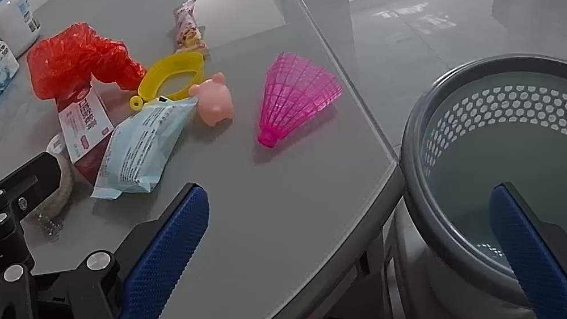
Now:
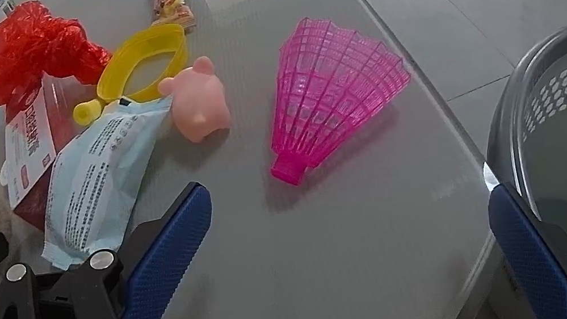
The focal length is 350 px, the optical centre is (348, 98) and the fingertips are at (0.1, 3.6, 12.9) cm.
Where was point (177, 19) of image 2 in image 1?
[196, 49]
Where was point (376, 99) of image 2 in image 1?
[320, 99]
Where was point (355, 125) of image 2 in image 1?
[308, 113]
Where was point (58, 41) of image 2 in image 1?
[109, 55]
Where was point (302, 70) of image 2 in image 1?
[278, 81]
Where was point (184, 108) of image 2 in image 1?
[206, 103]
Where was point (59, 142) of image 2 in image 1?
[115, 120]
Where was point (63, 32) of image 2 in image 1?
[113, 49]
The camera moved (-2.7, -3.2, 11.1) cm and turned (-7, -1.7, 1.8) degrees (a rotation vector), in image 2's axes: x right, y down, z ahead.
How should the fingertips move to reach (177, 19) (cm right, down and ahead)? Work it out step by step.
In image 1: (196, 49)
Lens distortion: noticeable, but triangulation still works here
Corrected for the turn = (196, 49) rotated by (7, 1.7, -1.8) degrees = (203, 10)
Shift in x = 203 - 177 = 26 px
Pixels from centre = 203 - 348 = -145 px
Depth = (focal length × move right - pixels from centre × move ahead) / shift = (350 × (-2.7) - (-145) × 11.1) / 26 = (-945 - (-1609.5)) / 26 = 664.5 / 26 = 25.6 cm
Right of the camera ≈ -14.0 cm
Down from the camera ≈ -6.5 cm
Offset = (right, down, depth) - fingertips = (-14.0, -6.5, 25.6) - (0.1, 3.6, 12.9) = (-14.1, -10.1, 12.7) cm
Would closing now pinch that exact spot? no
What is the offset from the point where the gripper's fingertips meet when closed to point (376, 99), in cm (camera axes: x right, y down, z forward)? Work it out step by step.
In image 1: (320, 99)
Lens distortion: small
Corrected for the turn = (320, 99) rotated by (7, 1.7, -1.8) degrees = (330, 57)
Shift in x = 330 - 376 = -46 px
Pixels from centre = 330 - 348 = -18 px
Depth = (focal length × move right - pixels from centre × move ahead) / shift = (350 × (-2.7) - (-18) × 11.1) / (-46) = (-945 - (-199.8)) / (-46) = -745.2 / (-46) = 16.2 cm
Right of the camera = (x - centre x) × depth / focal length = (376 - 348) × 16.2 / 350 = 1.3 cm
Down from the camera = (y - centre y) × depth / focal length = (99 - 98) × 16.2 / 350 = 0.0 cm
Offset = (right, down, depth) - fingertips = (1.3, 0.0, 16.2) - (0.1, 3.6, 12.9) = (1.2, -3.6, 3.3) cm
Would closing now pinch that exact spot? no
